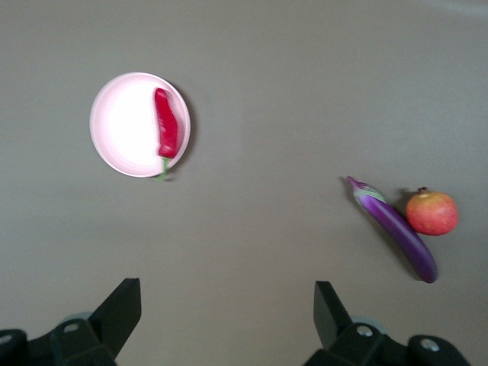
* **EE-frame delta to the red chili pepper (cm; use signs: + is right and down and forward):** (-13.7, -15.0, +39.4)
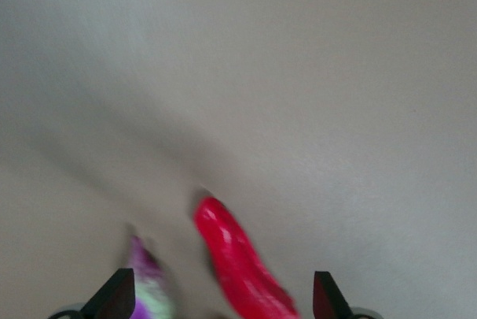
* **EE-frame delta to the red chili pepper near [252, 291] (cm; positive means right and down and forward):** (+1.7, +3.6, +7.1)
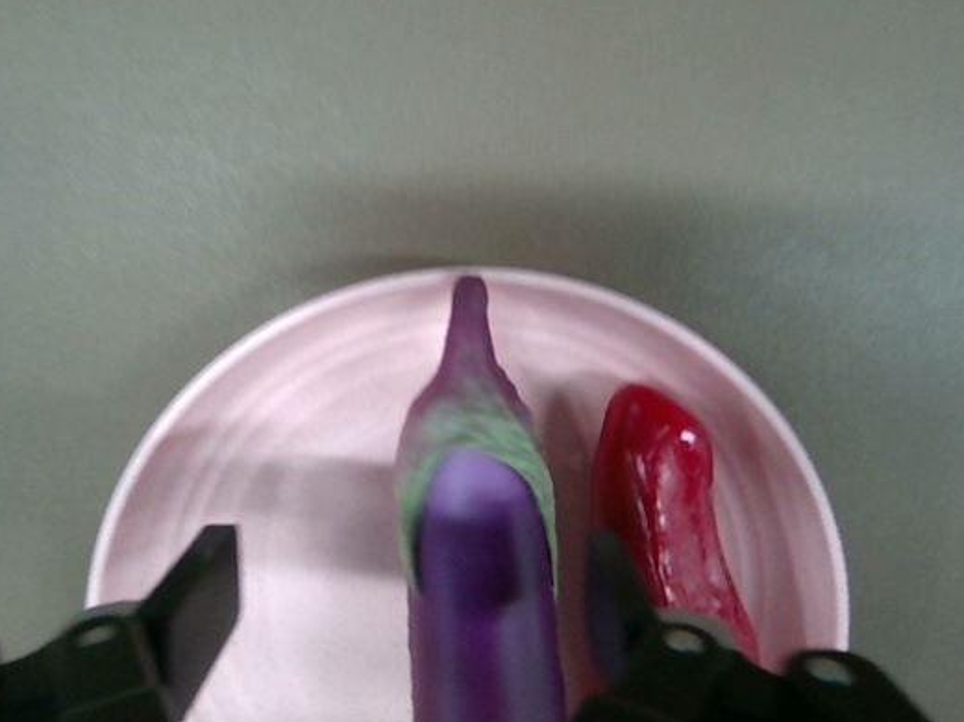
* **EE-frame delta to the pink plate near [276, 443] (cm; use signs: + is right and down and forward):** (-4.0, -2.2, +3.7)
